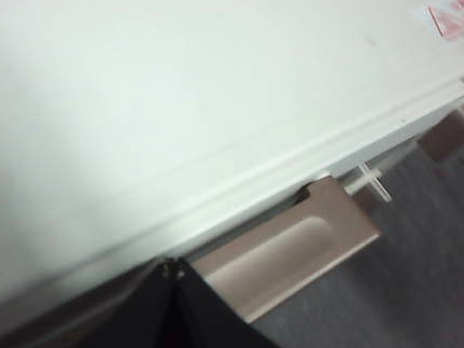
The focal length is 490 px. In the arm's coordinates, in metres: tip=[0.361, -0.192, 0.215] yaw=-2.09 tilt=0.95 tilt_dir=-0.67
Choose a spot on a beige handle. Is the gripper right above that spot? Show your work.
Beige handle: pixel (294, 252)
Spot straight below the gripper: (174, 299)
Gap right in the image ~ 0.040 m
Gap up in the image ~ 0.021 m
Image right, in the arm's axes = (cos(yaw), sin(yaw)) = (cos(-2.09), sin(-2.09)) = (-0.496, -0.868)
Image up, in the arm's axes = (-sin(yaw), cos(yaw)) = (0.868, -0.496)
Move = gap right * image right + gap up * image up = 0.040 * (-0.496, -0.868) + 0.021 * (0.868, -0.496) = (-0.002, -0.045) m
Goal = tip + move = (0.361, -0.192) + (-0.002, -0.045) = (0.359, -0.237) m
Distance to move = sqrt((-0.002)**2 + (-0.045)**2) = 0.045 m
Lined up (within 0.02 m)? 0.045 >= 0.02, so no
